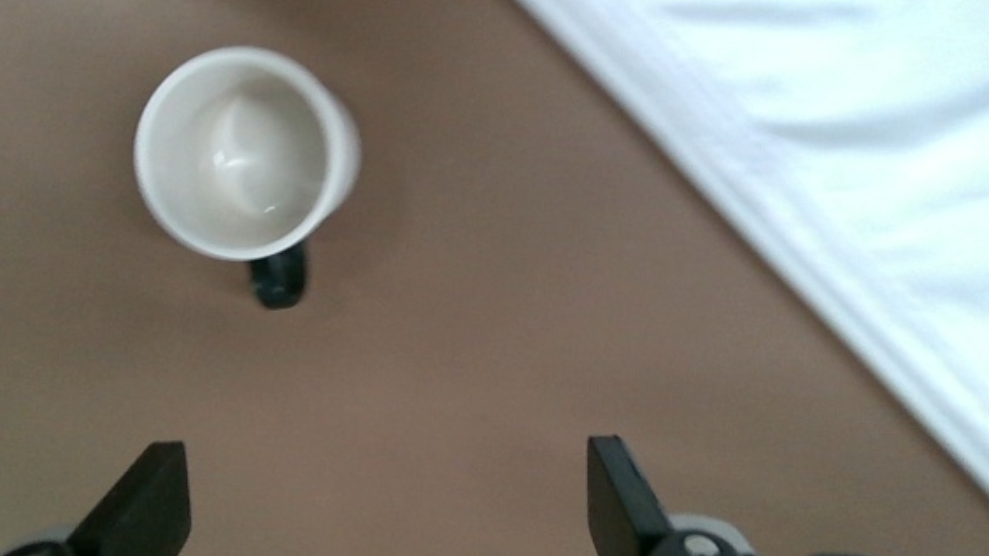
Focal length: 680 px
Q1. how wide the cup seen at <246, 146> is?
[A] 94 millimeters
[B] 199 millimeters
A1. [A]

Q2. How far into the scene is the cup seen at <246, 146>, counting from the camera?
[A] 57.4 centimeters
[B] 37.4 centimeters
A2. [B]

